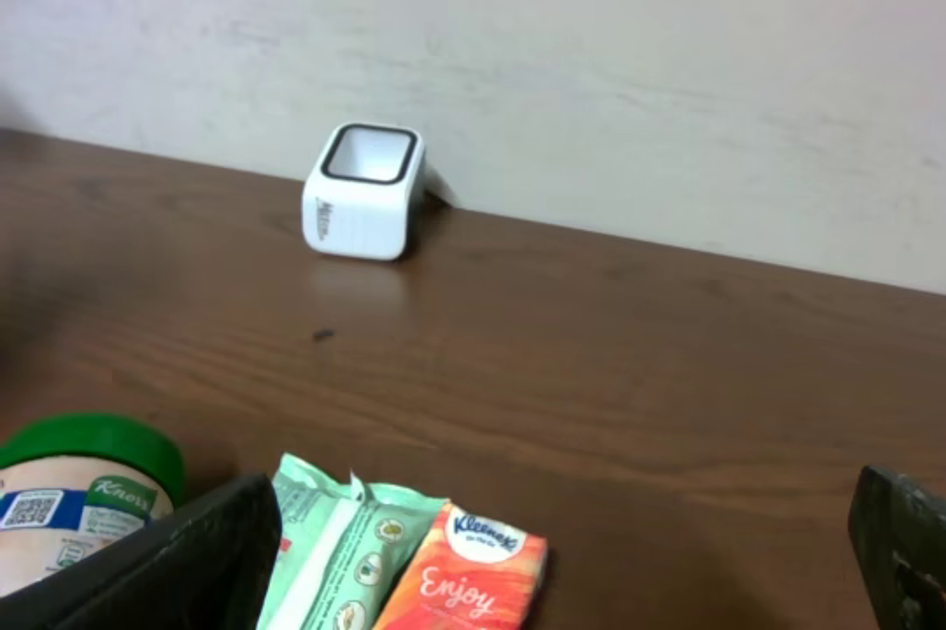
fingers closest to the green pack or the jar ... the green pack
